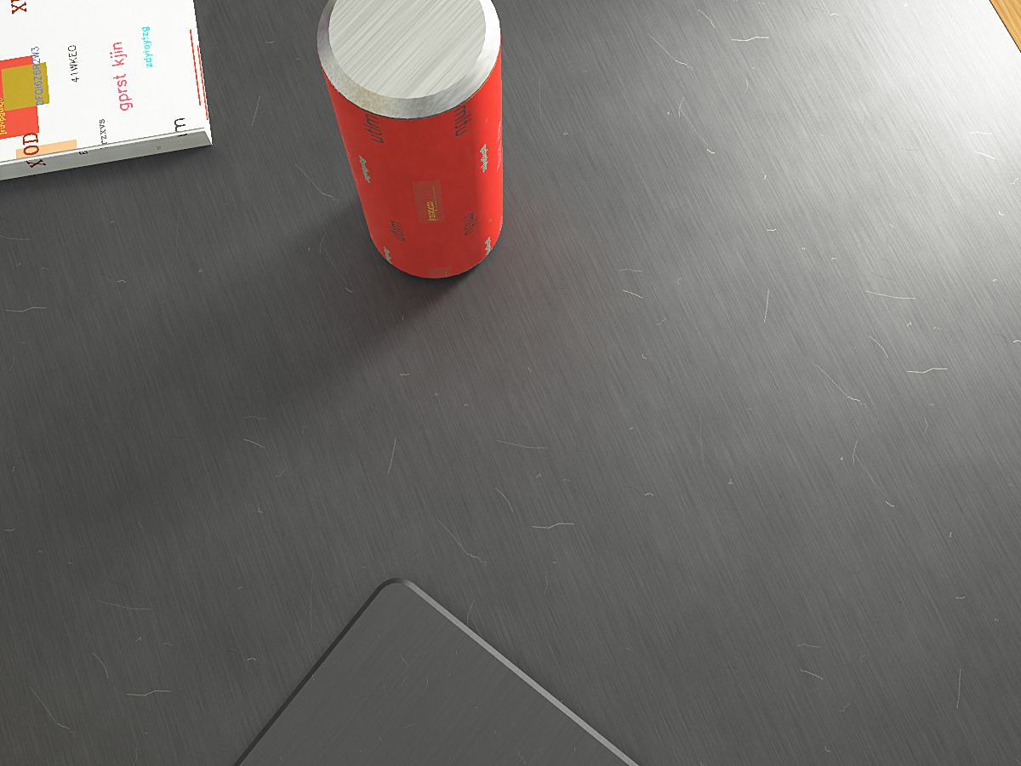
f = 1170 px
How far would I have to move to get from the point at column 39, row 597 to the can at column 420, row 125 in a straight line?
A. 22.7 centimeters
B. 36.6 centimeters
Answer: A
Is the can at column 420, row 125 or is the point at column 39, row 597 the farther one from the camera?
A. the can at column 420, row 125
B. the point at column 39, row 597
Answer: B
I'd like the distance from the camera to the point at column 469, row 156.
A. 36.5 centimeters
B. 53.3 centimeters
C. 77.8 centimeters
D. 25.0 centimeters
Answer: A
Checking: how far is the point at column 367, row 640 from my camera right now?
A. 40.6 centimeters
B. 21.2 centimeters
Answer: A
